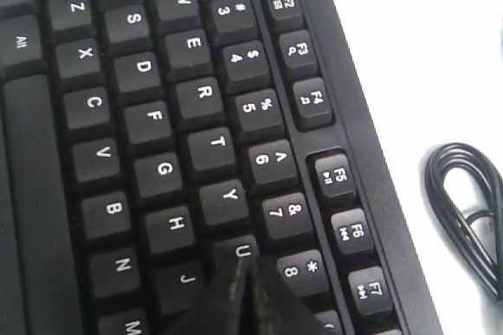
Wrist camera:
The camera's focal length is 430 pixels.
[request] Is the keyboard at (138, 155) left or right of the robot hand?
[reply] Compared with the jaws, the keyboard at (138, 155) is off to the left.
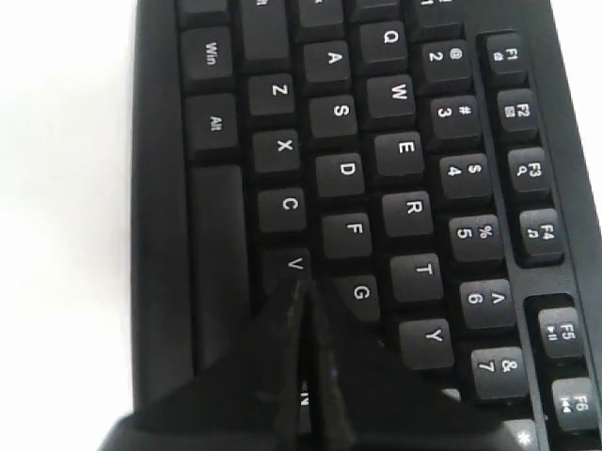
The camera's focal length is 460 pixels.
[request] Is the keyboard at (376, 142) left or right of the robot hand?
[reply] Compared with the jaws, the keyboard at (376, 142) is off to the right.
